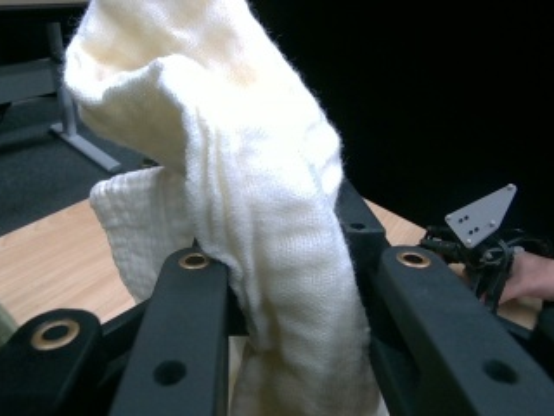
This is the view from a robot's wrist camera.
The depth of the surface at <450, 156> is 68.1 centimeters.
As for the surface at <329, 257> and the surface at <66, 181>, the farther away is the surface at <66, 181>.
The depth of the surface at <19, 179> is 150.6 centimeters.
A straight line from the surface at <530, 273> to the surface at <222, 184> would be 52.5 centimeters long.
